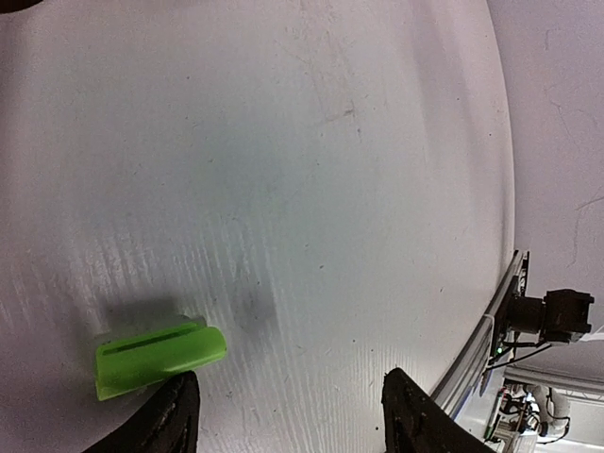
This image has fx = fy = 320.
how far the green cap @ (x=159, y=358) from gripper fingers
That's about 1.7 in.
